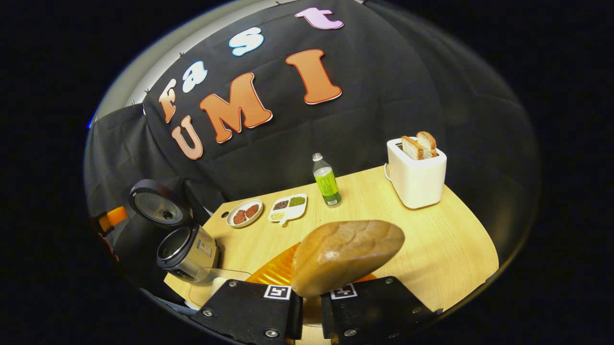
Where in the image can you see the divided dish?
(288, 208)
Let me know the depth of pixel (414, 124). Tell me briefly.
Maybe 52.8 cm.
Locate the green bottle and estimate the distance from the camera (centimeters).
(327, 181), 45.4 cm
Estimate how far from the lens the white toaster at (416, 173) is. Tell me briefly.
Approximately 28.6 cm.
